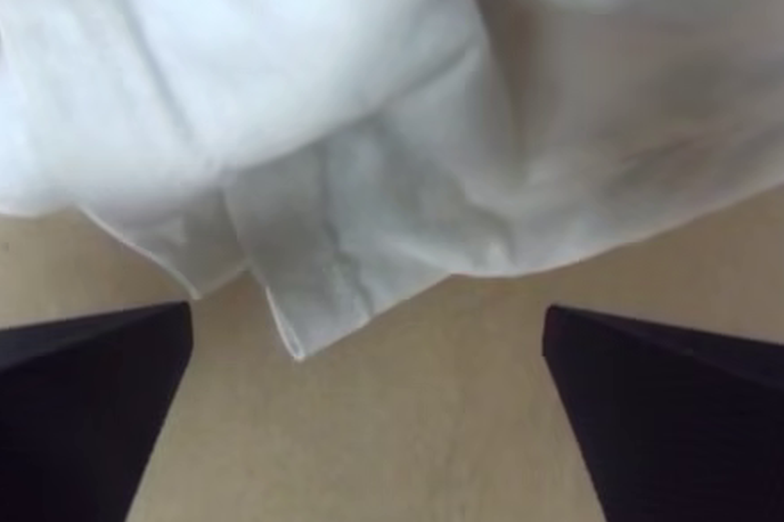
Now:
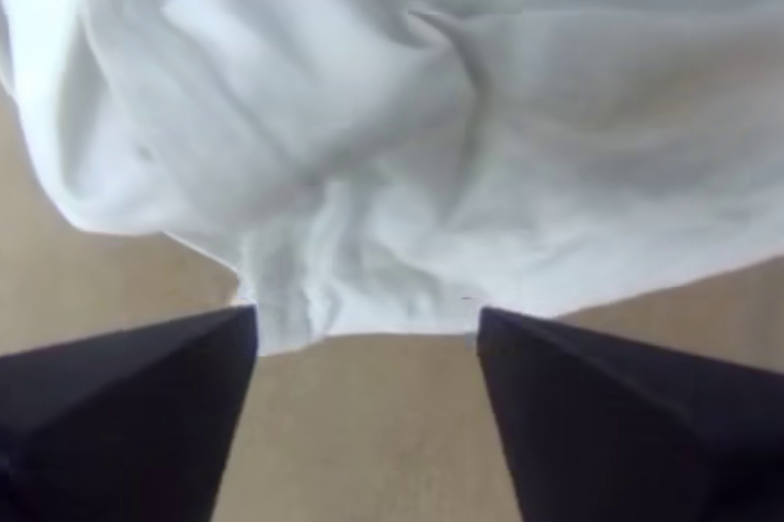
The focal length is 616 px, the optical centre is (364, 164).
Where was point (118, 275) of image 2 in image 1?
[46, 248]
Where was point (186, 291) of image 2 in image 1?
[133, 268]
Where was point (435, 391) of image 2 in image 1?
[464, 392]
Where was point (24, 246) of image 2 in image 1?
out of view
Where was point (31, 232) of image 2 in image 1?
out of view
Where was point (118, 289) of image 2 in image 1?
[46, 266]
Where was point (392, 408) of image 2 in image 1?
[412, 416]
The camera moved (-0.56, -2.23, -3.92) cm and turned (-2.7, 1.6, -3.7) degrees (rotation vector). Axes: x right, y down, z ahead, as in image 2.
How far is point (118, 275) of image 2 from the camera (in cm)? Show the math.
Same point in image 1: (46, 248)
Lens distortion: too large to triangulate
Depth by eye ≈ 15.8 cm
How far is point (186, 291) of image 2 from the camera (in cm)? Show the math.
Same point in image 1: (133, 268)
Lens distortion: too large to triangulate
Depth by eye ≈ 16.8 cm
